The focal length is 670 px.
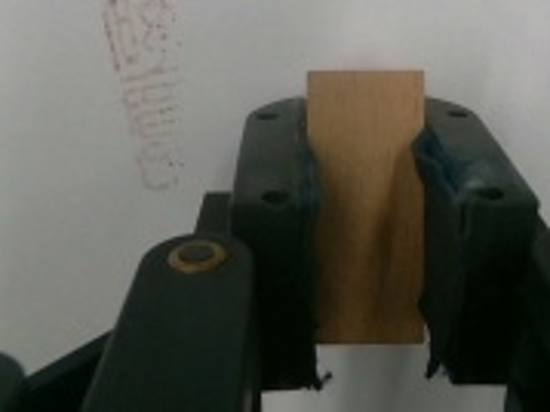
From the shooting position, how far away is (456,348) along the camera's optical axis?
0.082 m

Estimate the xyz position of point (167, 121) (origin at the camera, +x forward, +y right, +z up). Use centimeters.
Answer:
(10.7, -1.7, 1.3)

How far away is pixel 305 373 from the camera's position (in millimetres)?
83

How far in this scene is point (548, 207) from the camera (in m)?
0.103

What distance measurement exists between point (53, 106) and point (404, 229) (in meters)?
0.059

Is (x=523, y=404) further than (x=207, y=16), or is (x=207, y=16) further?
(x=207, y=16)

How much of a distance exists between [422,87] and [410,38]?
14 millimetres

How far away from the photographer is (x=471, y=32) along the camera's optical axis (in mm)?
101

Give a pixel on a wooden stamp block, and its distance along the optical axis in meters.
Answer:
(370, 201), 0.094 meters

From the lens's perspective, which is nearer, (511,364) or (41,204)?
(511,364)

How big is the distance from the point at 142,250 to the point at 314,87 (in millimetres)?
40

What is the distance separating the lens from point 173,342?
64 millimetres

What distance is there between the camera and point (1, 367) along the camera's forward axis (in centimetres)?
6.4

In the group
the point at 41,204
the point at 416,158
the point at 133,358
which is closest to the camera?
the point at 133,358

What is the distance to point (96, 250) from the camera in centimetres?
11.1

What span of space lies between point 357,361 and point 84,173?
0.176 feet

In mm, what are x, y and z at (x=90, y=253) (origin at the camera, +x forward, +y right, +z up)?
(111, -30, -8)

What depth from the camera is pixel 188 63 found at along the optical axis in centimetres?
10.6
